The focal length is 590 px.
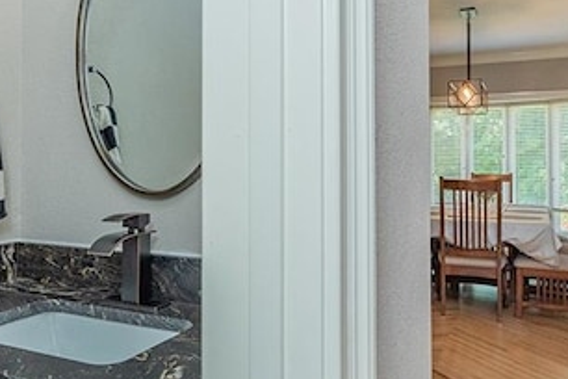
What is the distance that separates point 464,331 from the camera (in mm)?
4031

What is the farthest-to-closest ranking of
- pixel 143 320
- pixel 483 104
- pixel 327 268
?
pixel 483 104
pixel 143 320
pixel 327 268

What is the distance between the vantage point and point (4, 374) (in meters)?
0.95

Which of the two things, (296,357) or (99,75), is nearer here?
(296,357)

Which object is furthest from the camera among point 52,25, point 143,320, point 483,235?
point 483,235

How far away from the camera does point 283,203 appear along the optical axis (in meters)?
0.57

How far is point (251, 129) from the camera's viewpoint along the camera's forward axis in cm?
58

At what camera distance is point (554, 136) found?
270 inches

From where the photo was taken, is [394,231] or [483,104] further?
[483,104]

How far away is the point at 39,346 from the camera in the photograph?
4.59 feet

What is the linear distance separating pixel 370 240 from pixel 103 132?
1.16 meters

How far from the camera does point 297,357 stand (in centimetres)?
57

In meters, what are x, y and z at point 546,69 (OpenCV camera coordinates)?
(2.85, -1.33, 6.73)

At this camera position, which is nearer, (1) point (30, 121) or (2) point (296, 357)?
(2) point (296, 357)

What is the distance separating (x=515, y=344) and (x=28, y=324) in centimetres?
318

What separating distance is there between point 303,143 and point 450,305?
14.4 feet

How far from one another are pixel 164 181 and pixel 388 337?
2.95 ft

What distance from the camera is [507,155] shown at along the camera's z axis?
7056 millimetres

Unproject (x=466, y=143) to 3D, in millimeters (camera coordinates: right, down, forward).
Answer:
(2131, -558, 7215)

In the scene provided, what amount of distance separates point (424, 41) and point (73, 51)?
1074 mm

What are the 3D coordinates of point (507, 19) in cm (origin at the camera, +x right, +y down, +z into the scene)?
(193, -149, 527)

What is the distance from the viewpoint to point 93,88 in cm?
158

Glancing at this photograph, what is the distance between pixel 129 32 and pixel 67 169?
43 cm
